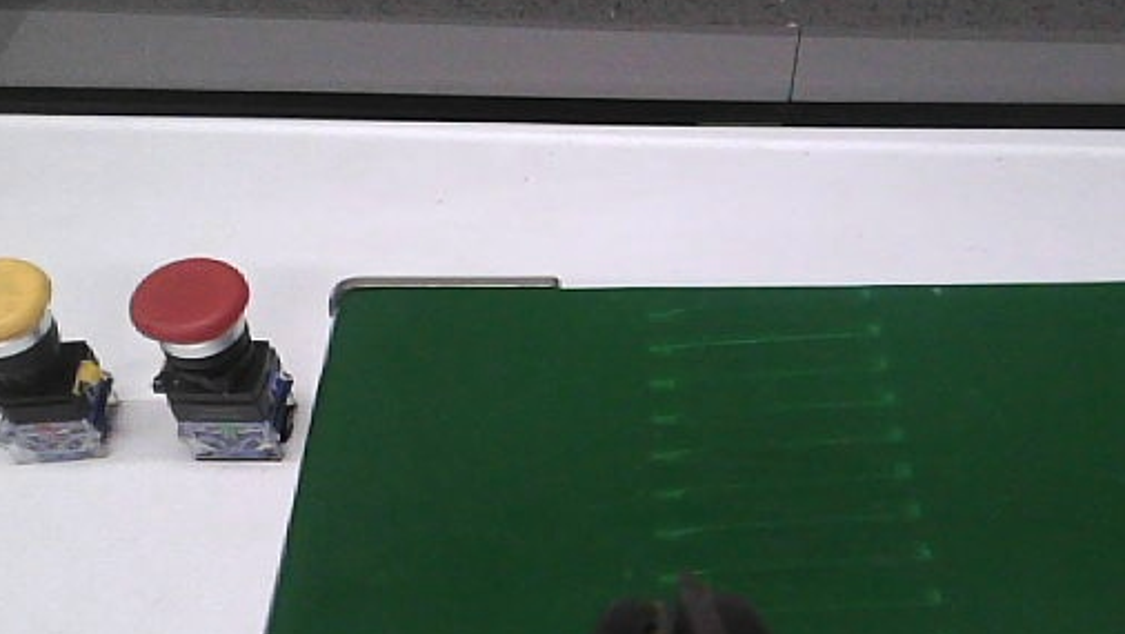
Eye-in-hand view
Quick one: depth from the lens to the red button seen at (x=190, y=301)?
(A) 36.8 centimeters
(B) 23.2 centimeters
A
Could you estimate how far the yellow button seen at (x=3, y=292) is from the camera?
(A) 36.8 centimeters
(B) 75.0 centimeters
A
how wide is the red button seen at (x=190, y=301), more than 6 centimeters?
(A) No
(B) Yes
A
